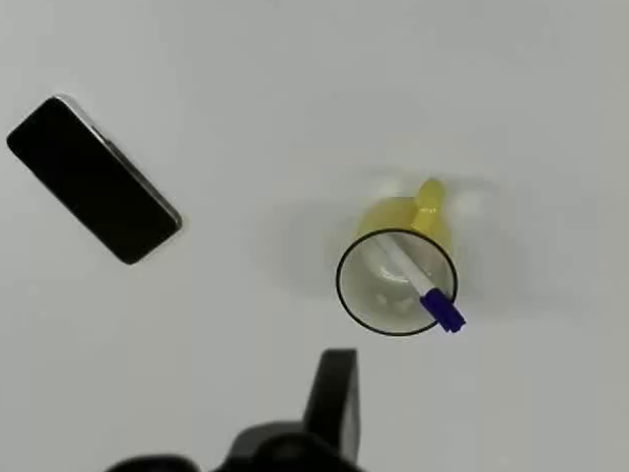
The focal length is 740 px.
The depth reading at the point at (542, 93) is 0.589 m.
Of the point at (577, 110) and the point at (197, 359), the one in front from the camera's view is the point at (577, 110).
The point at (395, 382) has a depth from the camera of 0.729 m.
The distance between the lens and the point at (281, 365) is 0.742 m.
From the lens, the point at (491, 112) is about 0.602 m away.
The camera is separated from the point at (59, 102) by 0.660 m.
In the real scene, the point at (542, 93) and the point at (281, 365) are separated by 0.359 m, point to point.
